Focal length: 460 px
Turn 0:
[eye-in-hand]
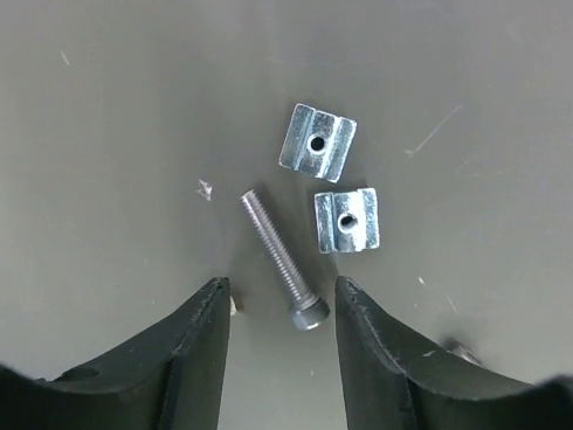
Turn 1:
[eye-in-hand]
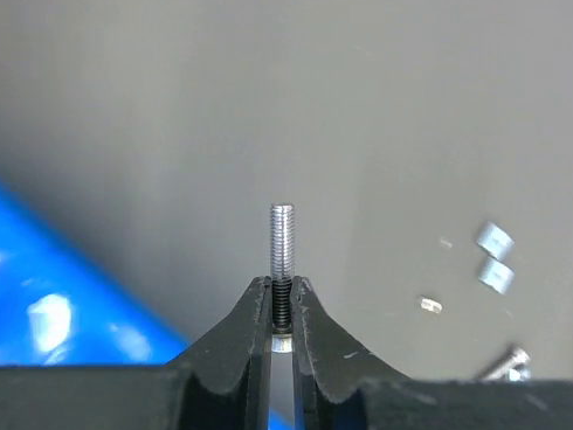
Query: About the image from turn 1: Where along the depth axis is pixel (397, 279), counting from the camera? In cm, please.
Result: about 34.3 cm
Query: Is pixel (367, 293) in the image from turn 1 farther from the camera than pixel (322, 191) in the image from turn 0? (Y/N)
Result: Y
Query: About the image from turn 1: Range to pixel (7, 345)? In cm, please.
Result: about 27.2 cm
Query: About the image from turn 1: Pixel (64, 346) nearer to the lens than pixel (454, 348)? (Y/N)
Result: Y
